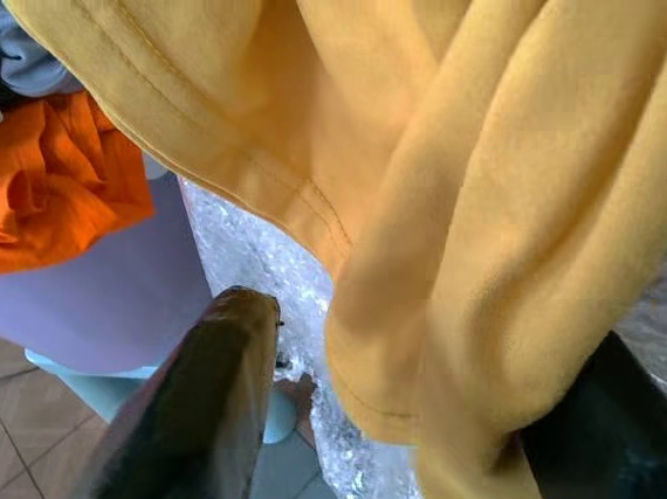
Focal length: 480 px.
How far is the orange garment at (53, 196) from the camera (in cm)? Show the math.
Real size ≈ 10.7 cm
Opposite edges: (31, 102), (69, 258)
Size in the image = sqrt((69 - 31)^2 + (258 - 102)^2) = 161 px
Distance from the camera = focal length * real size / size in the image = 480 * 10.7 / 161 = 31.9 cm
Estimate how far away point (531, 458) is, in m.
0.08
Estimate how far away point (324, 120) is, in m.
0.11
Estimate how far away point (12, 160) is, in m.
0.31
